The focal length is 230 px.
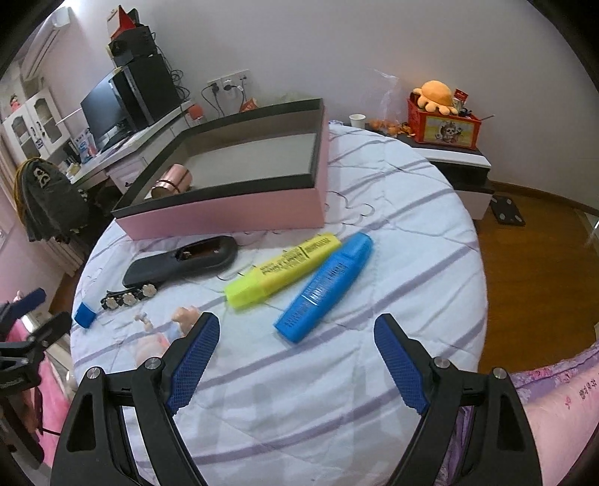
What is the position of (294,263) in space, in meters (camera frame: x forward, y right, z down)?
(0.183, -0.001, 0.006)

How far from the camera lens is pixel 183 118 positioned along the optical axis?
37.75 inches

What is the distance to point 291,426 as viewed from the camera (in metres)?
0.116

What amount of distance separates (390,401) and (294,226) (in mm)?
170

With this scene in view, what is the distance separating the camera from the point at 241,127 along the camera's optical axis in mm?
356

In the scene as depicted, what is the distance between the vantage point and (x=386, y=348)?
0.098m

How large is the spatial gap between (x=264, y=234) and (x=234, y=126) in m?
0.260

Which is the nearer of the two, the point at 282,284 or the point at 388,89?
the point at 282,284

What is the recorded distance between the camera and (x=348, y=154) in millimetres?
284

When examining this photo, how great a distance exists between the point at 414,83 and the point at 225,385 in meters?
1.260

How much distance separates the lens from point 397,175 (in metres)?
0.239

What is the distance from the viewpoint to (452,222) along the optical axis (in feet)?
0.610

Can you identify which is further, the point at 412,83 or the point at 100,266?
the point at 412,83

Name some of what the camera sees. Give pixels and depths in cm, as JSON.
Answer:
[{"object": "black case", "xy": [180, 262], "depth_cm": 21.2}, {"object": "round table", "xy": [431, 232], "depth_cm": 18.5}, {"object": "pink box", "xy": [232, 217], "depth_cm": 22.1}, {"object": "studded clip", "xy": [129, 298], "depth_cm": 20.6}]

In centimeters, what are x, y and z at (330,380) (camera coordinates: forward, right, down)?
(13.2, 2.2, 7.9)

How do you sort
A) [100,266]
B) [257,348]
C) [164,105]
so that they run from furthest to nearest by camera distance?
[164,105] → [100,266] → [257,348]

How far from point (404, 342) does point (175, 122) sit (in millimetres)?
1276

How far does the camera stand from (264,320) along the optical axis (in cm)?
17.0
